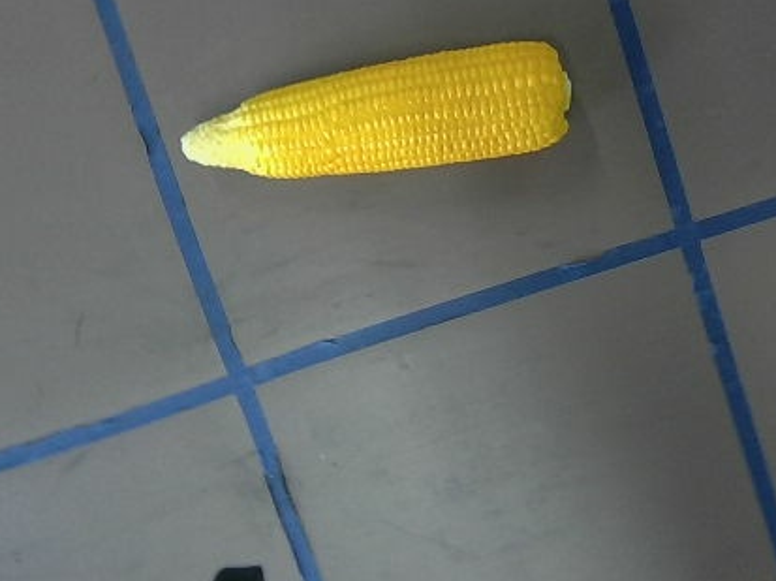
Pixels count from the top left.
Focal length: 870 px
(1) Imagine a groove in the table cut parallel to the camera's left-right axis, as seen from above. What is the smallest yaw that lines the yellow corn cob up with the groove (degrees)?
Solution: 8 deg
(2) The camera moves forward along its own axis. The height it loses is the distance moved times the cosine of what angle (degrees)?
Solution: 9 deg
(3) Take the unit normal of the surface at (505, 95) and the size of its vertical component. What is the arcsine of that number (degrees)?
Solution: 87 deg
